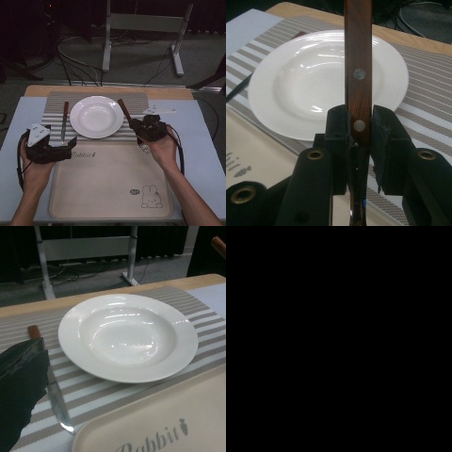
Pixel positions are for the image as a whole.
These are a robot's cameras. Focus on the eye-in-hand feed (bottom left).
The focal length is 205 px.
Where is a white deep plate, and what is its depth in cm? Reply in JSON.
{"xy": [127, 336], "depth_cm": 34.9}
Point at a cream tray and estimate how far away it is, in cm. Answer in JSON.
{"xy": [213, 414], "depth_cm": 25.4}
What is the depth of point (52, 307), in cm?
44.9
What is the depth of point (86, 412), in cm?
24.5
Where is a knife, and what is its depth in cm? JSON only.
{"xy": [56, 399], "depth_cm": 25.2}
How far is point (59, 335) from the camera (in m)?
0.29
